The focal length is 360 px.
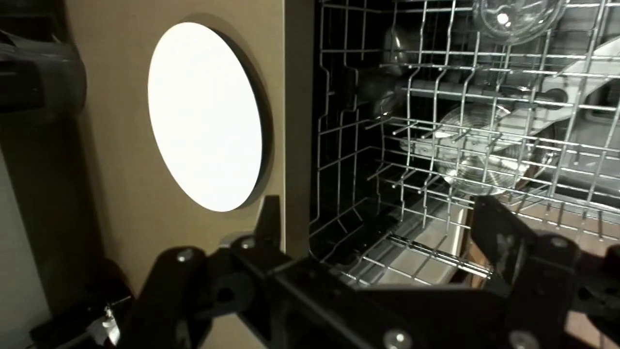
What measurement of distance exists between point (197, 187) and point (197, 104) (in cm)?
9.9

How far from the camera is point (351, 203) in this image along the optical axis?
0.65 m

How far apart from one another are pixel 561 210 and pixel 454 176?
0.15 m

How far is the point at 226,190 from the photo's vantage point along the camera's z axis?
0.39 metres

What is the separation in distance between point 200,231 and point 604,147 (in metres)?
0.52

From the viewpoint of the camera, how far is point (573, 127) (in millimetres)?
477

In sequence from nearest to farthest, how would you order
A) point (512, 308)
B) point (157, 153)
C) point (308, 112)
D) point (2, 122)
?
point (512, 308), point (308, 112), point (157, 153), point (2, 122)

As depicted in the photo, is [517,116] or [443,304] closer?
[443,304]

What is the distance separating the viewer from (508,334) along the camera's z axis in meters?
0.07

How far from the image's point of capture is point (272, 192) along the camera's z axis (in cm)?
36.0

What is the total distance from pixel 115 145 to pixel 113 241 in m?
0.24

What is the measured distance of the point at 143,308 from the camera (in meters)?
0.09

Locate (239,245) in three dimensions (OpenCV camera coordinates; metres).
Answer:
(-0.023, 0.023, 0.114)

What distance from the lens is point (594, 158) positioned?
45.9 cm

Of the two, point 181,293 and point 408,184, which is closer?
point 181,293

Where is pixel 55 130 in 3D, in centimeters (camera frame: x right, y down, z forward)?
(-50.8, -8.9, 70.4)

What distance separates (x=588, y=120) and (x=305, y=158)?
38.1 centimetres

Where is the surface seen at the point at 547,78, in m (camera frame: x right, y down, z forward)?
(0.309, -0.127, 0.467)

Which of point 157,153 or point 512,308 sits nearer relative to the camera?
point 512,308

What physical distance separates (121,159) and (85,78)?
0.15 meters

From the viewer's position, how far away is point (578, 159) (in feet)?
1.51

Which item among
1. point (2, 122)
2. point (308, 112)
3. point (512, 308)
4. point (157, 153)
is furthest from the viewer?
point (2, 122)

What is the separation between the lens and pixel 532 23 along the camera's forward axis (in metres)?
0.42
